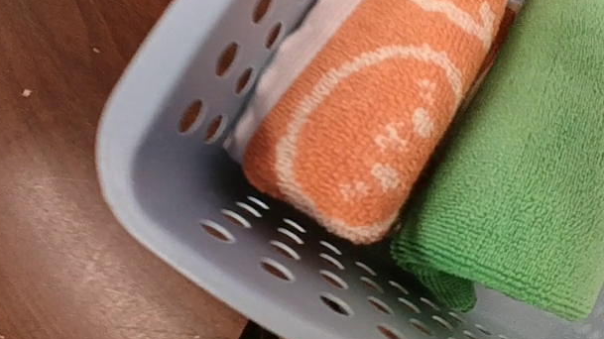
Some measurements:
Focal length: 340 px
Can you confirm the jaws are lined up with the towel at pixel column 342, row 148 to within 1.4 inches? Write 1 for yes and 0 for no.

0

What distance is the towel at pixel column 342, row 148 from the camera at in inches? A rough figure will do. Digits only.

3

